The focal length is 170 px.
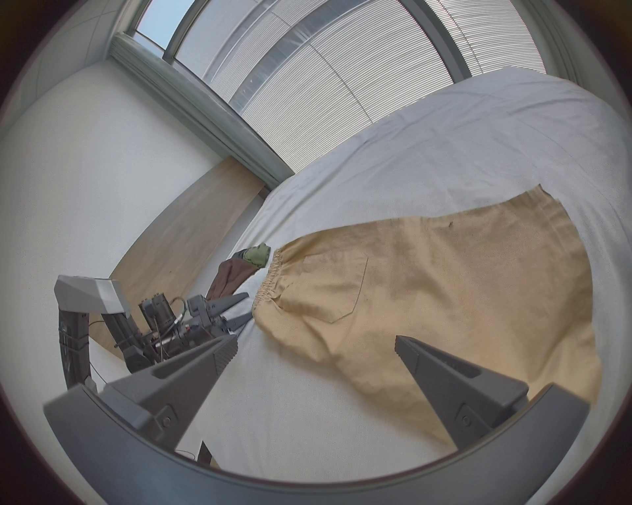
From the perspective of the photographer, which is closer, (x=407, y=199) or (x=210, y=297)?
(x=407, y=199)

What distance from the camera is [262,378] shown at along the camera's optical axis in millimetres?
250

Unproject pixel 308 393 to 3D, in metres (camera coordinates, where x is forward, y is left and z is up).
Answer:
(0.187, 0.009, -0.187)

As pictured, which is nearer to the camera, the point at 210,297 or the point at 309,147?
the point at 210,297

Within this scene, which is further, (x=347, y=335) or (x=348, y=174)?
(x=348, y=174)

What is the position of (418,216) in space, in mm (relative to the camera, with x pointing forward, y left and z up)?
(227, -152, 54)

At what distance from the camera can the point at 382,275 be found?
202 millimetres

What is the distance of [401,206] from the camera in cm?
27.8

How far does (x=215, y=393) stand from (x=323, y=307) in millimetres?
358

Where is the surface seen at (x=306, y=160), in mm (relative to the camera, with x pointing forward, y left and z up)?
(1241, 67, 723)

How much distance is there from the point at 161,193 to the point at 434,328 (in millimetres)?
1353

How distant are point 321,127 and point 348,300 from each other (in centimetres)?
124.0

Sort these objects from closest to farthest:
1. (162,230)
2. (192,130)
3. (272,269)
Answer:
(272,269) → (162,230) → (192,130)

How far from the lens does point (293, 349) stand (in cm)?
21.2

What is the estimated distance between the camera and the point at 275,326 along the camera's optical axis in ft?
0.839

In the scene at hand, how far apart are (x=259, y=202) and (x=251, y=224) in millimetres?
388

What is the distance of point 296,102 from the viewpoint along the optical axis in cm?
91.9

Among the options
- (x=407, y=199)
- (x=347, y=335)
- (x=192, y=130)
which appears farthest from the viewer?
(x=192, y=130)

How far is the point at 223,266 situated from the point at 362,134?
0.921m

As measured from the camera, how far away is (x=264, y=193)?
1.373m

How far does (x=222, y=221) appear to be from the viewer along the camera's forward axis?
40.54 inches

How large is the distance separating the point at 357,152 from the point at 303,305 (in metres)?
0.631

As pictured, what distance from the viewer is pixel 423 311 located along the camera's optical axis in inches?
5.40
